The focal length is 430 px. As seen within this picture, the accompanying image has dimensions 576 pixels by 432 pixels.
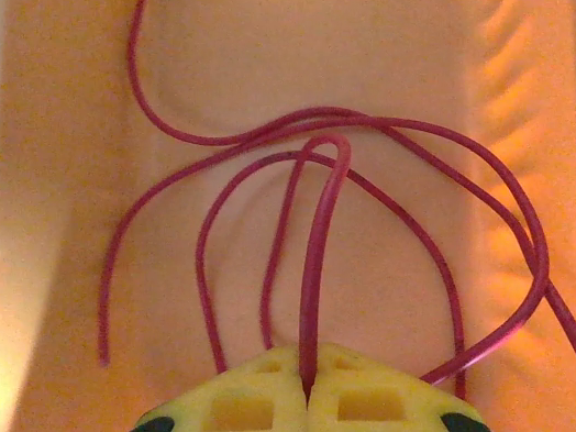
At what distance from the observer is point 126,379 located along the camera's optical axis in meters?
0.172

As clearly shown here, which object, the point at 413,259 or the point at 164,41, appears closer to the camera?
the point at 413,259

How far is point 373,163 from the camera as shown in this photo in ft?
0.527

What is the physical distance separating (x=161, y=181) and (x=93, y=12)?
2.66 inches

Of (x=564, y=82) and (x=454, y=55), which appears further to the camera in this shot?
(x=454, y=55)

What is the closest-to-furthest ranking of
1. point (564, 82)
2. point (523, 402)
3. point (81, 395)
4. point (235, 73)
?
point (564, 82) → point (523, 402) → point (81, 395) → point (235, 73)

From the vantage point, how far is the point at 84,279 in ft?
0.522

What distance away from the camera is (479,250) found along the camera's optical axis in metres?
0.149

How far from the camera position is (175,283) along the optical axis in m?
0.176

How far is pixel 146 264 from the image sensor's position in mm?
180

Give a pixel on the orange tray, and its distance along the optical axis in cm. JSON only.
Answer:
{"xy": [518, 74], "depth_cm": 13.1}

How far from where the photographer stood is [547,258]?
11.1 cm

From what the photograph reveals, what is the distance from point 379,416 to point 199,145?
0.433ft

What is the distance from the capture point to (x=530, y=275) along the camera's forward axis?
13.2 cm

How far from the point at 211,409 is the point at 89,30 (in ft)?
0.479

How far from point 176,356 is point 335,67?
5.17 inches

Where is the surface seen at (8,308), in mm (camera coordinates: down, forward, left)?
(28, 132, 85)

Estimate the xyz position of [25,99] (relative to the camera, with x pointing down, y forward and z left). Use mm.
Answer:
(-37, 135, 82)
